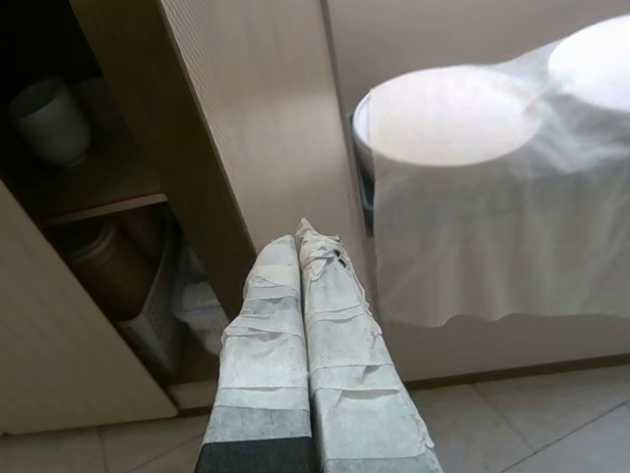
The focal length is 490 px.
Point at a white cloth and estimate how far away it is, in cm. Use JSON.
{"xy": [557, 213], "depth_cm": 63.1}
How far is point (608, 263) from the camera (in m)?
0.679
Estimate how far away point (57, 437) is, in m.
1.123
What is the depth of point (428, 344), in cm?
83.8
